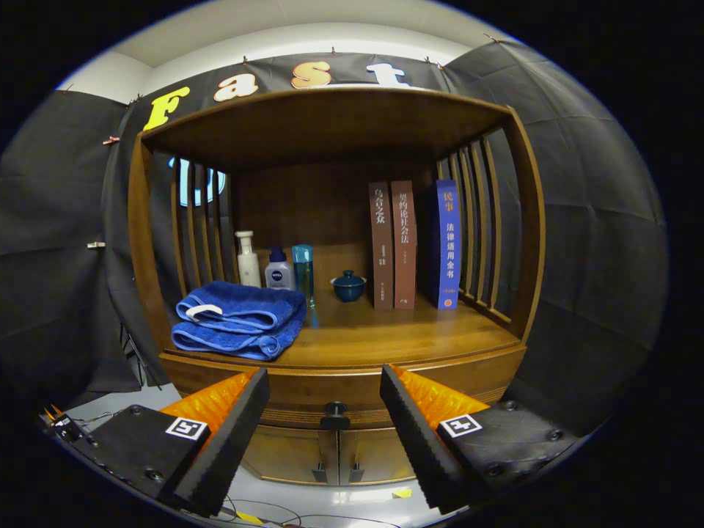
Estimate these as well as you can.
How far do you reckon the tabletop at pixel 407,334 is from the white pump bottle at pixel 248,260?
[1] 24.5 inches
[2] 7.5 inches
[3] 13.6 inches
[4] 4.2 inches
3
What distance is the spot at 282,372 from the camera at?
[1] 6.2 inches
[2] 3.9 inches
[3] 9.9 inches
3
Would you say the folded blue towel at pixel 238,319 or the small capped bottle at pixel 279,270 is farther from the camera?
[1] the small capped bottle
[2] the folded blue towel
1
